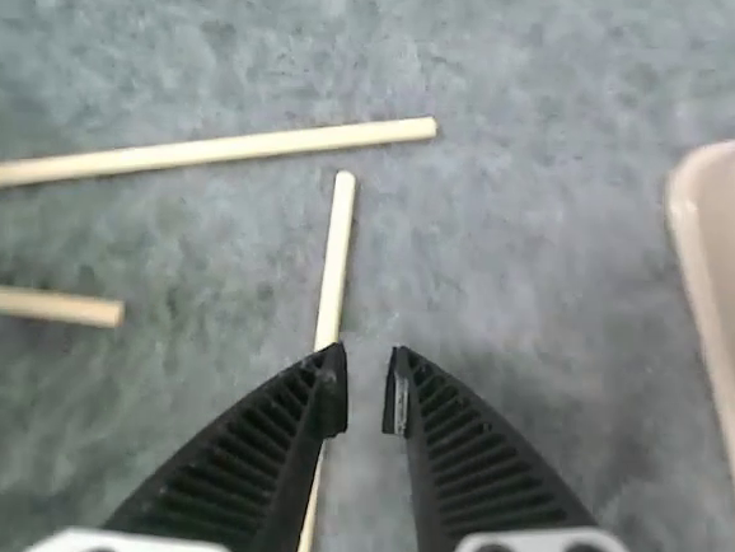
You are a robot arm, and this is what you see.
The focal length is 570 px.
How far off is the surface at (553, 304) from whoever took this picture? about 17.1 cm
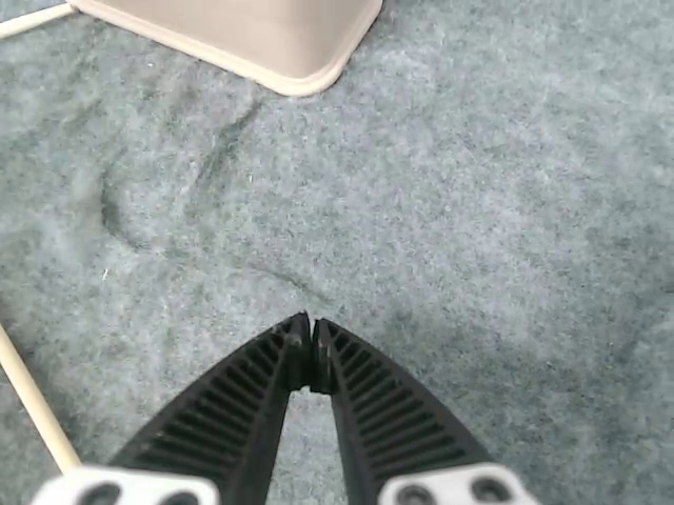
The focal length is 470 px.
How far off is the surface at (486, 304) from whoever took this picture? about 16.4 cm
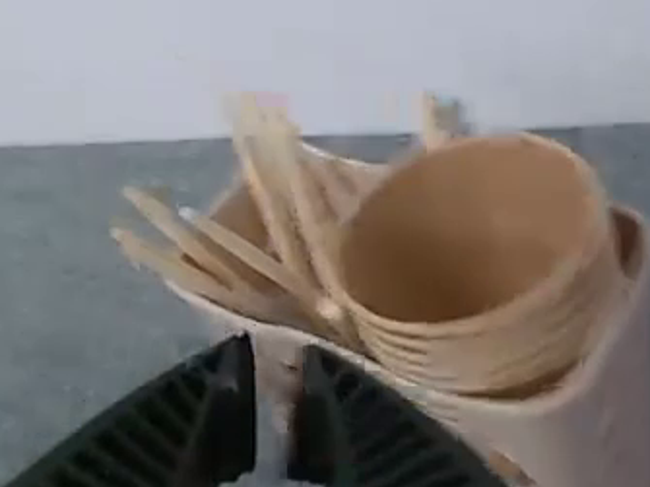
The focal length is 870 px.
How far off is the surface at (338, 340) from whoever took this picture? about 27.9 cm
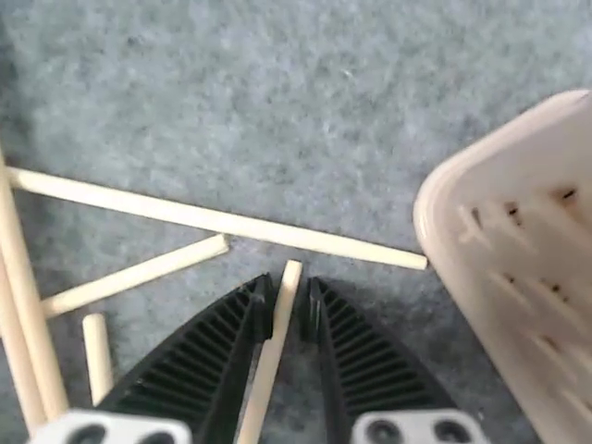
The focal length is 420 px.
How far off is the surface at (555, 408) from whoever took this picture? about 10.6 cm
